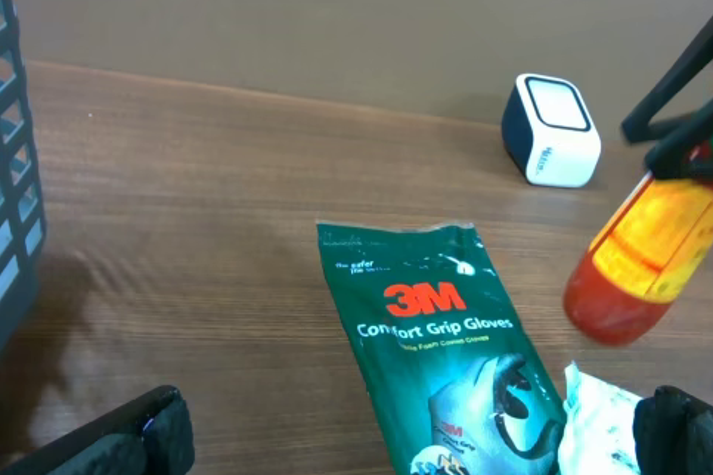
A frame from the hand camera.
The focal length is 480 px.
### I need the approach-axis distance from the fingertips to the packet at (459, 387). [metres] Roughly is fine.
0.15

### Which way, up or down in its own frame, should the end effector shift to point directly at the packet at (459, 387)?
down

